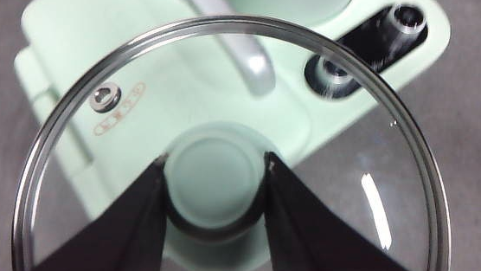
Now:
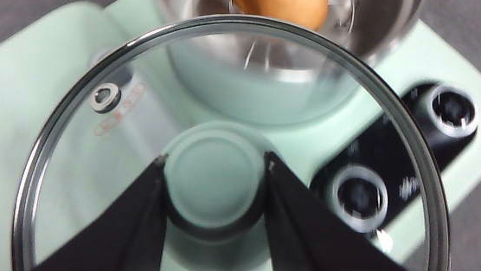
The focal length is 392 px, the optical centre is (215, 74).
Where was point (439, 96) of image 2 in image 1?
[399, 8]
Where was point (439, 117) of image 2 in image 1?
[399, 20]
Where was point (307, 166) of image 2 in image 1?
[308, 50]
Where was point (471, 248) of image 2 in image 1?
[427, 126]
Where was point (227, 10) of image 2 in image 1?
out of view
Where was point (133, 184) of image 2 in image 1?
on the gripper
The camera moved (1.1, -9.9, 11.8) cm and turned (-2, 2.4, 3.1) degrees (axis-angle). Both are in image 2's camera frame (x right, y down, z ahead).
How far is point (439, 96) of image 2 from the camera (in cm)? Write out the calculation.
In image 1: (399, 8)
Lens distortion: small
Without the rotation = (399, 8) rotated by (2, -2.4, -3.1) degrees = (376, -14)
Shift in y = -14 − 96 = -110 px
Pixels from centre = -14 − 74 = -88 px
Depth = (focal length × move down − pixels from centre × move ahead) ÷ shift = (392 × (-9.9) − (-88) × 11.8) ÷ (-110) = (-3880.8 − (-1038.4)) ÷ (-110) = -2842.4 ÷ (-110) = 25.8 cm
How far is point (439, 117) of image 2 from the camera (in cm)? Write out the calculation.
In image 1: (399, 20)
Lens distortion: small
Without the rotation = (399, 20) rotated by (2, -2.4, -3.1) degrees = (377, -2)
Shift in y = -2 − 117 = -119 px
Pixels from centre = -2 − 74 = -76 px
Depth = (focal length × move down − pixels from centre × move ahead) ÷ shift = (392 × (-9.9) − (-76) × 11.8) ÷ (-119) = (-3880.8 − (-896.8)) ÷ (-119) = -2984 ÷ (-119) = 25.1 cm
